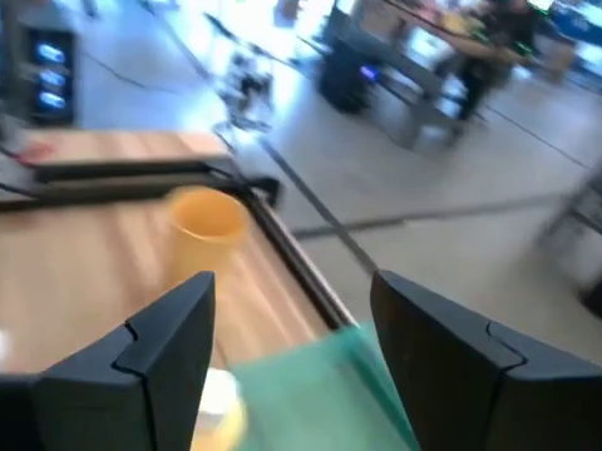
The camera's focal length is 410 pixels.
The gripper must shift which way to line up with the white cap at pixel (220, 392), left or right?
left

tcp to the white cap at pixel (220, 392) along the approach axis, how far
around 68 millimeters

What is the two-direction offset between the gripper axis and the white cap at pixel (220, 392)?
left: 32 millimeters, down: 100 millimeters

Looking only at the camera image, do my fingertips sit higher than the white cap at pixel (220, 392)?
yes

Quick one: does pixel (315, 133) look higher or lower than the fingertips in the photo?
higher

